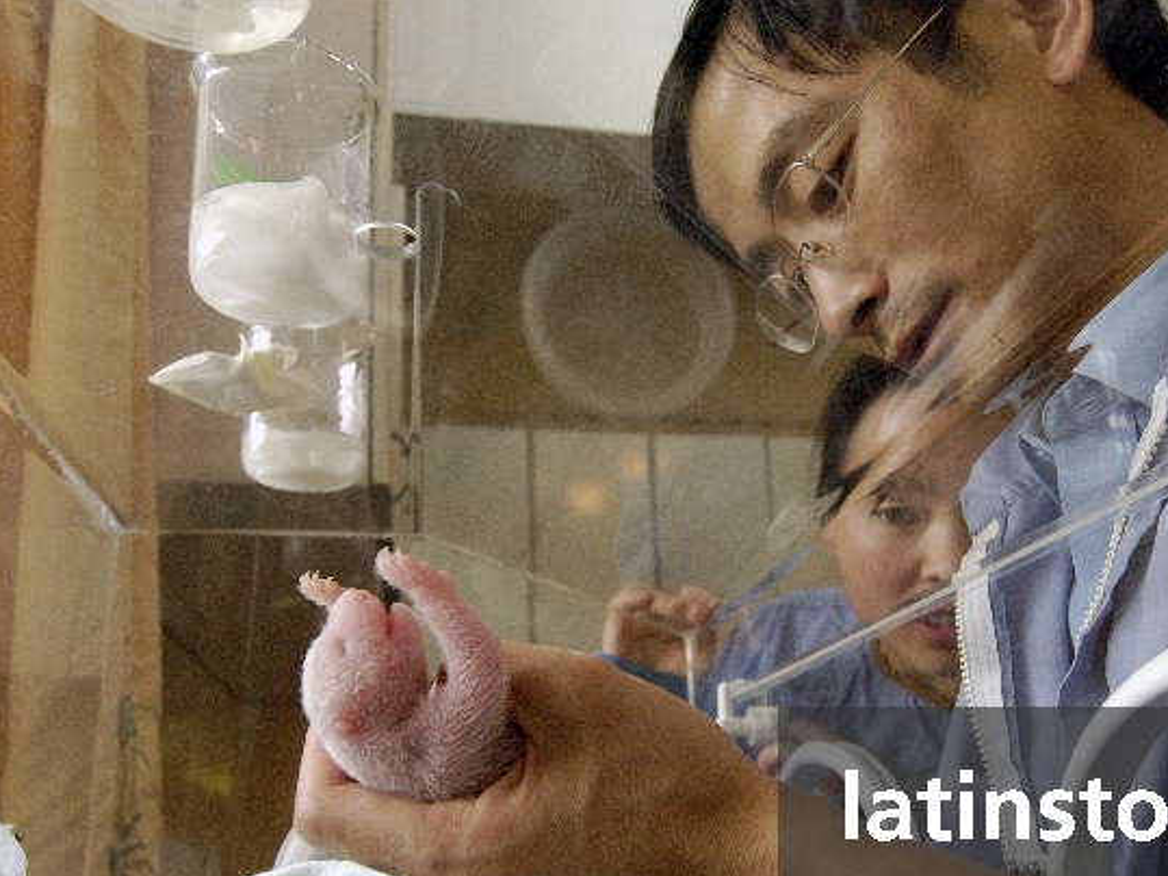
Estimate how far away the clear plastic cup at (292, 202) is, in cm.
62.7
